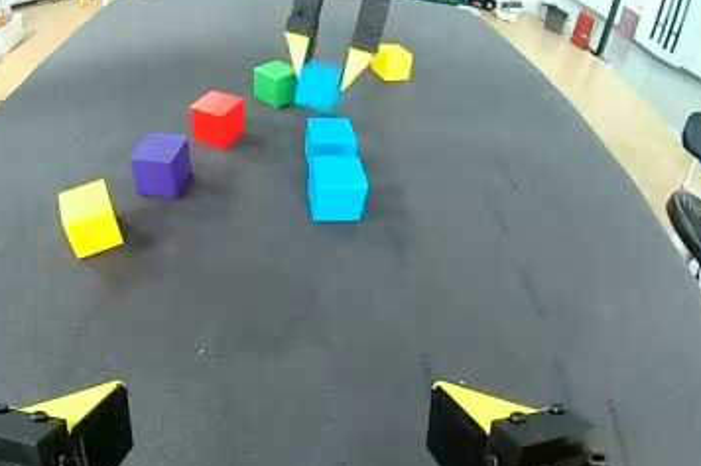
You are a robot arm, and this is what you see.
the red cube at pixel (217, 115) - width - 0.040 metres
